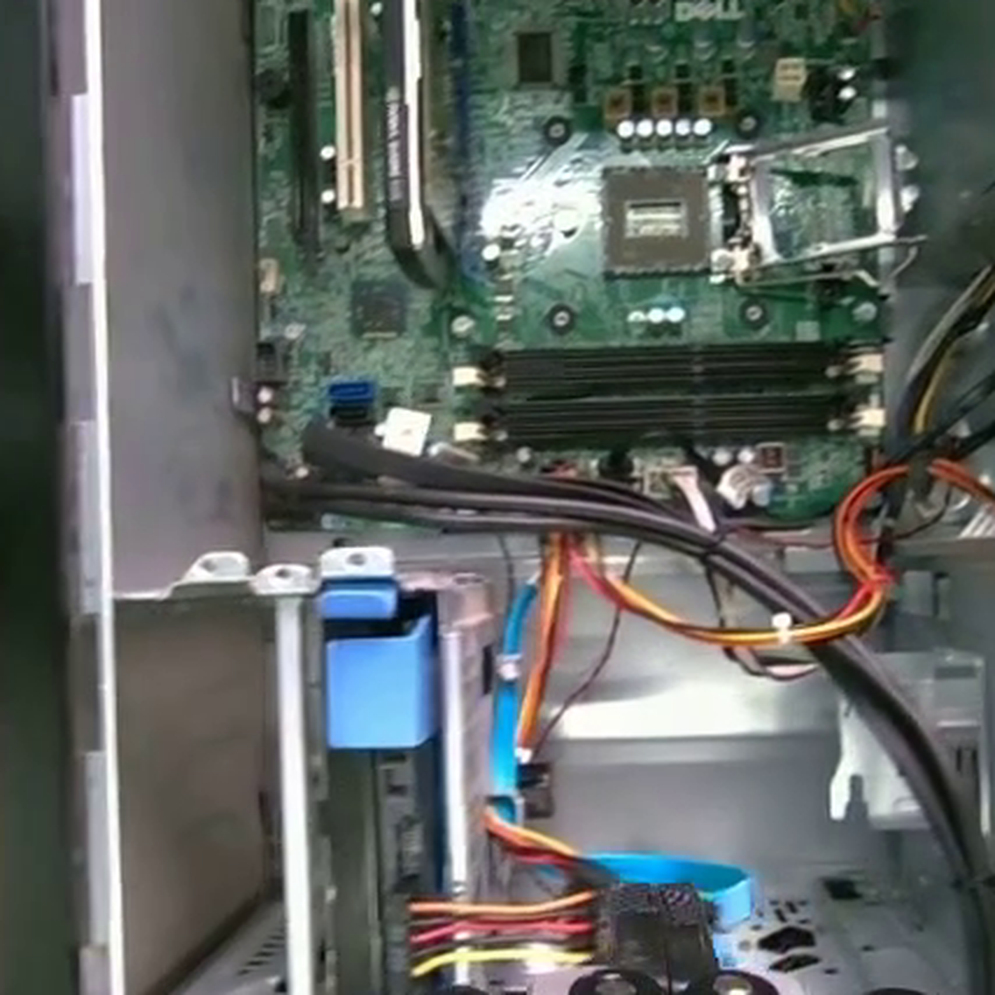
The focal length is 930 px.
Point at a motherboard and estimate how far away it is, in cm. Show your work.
Pixel: (579, 227)
Endpoints: (259, 253), (888, 253)
Span in pixels = 888 - 259 = 629 px
Physical span ≈ 24.3 cm
Depth = focal length * physical span / span in pixels = 930 * 24.3 / 629 = 35.9 cm
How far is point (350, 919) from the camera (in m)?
0.222
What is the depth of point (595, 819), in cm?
37.4
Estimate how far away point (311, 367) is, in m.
0.360
